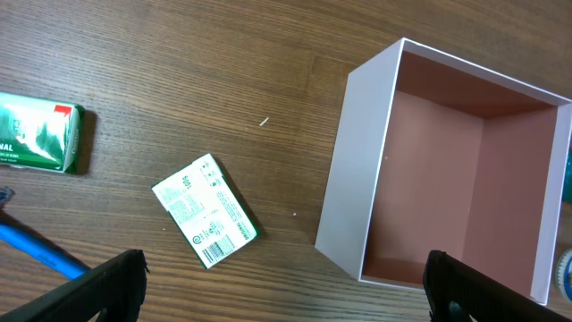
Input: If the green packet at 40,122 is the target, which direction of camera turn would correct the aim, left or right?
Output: left
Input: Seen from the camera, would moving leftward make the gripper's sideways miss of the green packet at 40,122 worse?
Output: no
